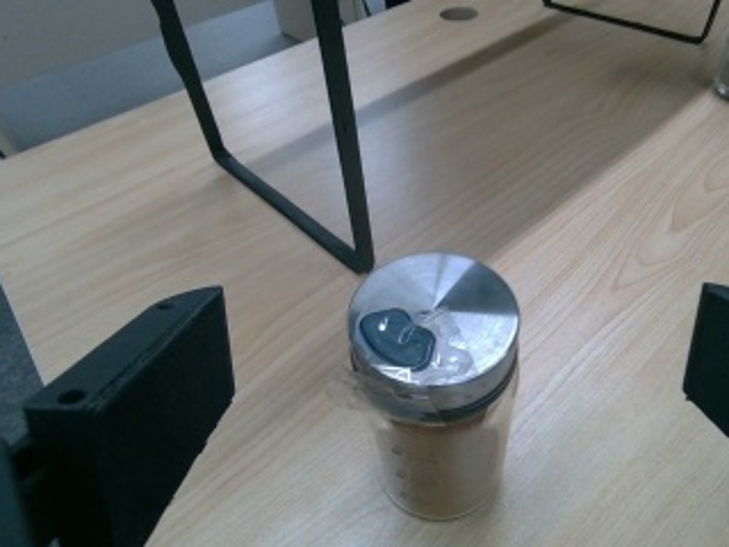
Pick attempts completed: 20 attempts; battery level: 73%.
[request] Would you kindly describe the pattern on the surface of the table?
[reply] The table has a light brown wood-grain pattern.
[request] What's the z-distance of the spot at (568, 274) from the camera?
[reply] Roughly 34.2 cm from the viewpoint.
[request] camera to the spot at (402, 210) distance pls
[reply] 41.0 cm or so.
[request] Looking at this photo, what's the depth of the spot at (105, 497)?
[reply] It's roughly 6.2 cm from the lens.
[request] Please verify whether the lens is less than 36 cm from the silver metal lid near (436, 377). Write 1 for yes and 0 for no.
[reply] 1
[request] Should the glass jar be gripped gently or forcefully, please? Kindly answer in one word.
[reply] Gently
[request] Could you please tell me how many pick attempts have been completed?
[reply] So far, 20 attempts have been completed.
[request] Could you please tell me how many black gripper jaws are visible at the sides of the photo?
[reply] There are two black gripper jaws visible.
